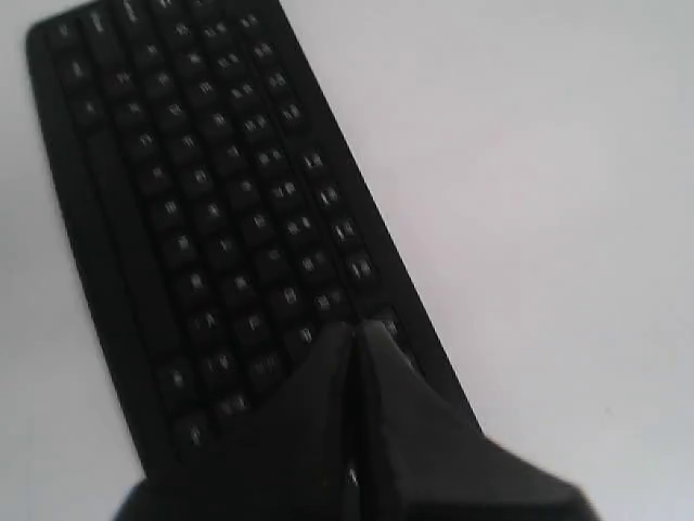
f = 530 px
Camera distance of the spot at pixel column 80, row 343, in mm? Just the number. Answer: 262
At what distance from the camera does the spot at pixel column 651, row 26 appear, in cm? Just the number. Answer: 31.2
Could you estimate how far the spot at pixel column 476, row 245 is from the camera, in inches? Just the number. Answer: 10.9
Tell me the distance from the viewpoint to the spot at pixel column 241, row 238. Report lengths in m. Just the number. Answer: 0.256
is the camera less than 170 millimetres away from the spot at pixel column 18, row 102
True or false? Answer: False.
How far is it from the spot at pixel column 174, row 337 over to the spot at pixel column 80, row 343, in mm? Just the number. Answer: 54
